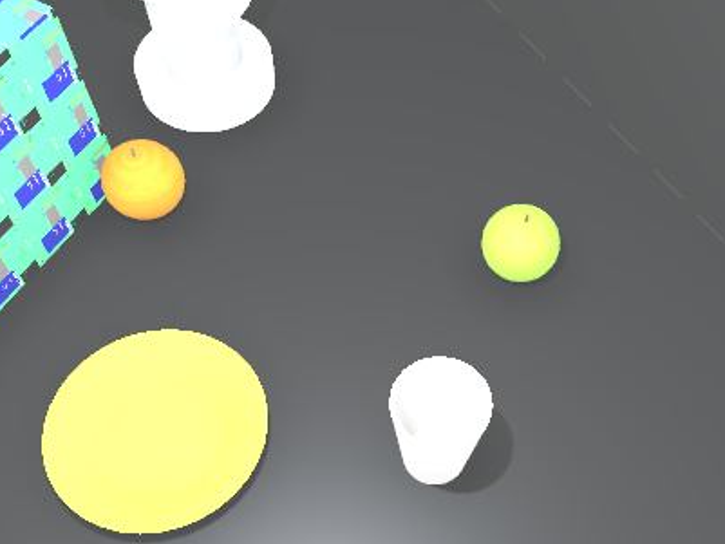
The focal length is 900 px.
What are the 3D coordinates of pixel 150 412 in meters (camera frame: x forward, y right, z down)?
(0.674, -0.155, 0.104)

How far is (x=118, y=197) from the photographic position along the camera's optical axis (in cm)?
73.3

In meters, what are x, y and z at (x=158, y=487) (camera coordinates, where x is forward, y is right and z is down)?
(0.642, -0.144, 0.152)

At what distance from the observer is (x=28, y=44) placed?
2.082ft

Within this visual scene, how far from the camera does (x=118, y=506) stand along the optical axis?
0.626m

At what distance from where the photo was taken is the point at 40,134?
683mm

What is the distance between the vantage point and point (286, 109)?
837 millimetres

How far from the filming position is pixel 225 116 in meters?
0.807

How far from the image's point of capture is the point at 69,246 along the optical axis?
29.91 inches

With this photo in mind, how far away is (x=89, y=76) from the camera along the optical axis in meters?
0.861

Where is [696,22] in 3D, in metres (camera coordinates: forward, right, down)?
(0.981, 0.369, -0.275)

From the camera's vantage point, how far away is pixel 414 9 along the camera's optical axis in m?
0.905
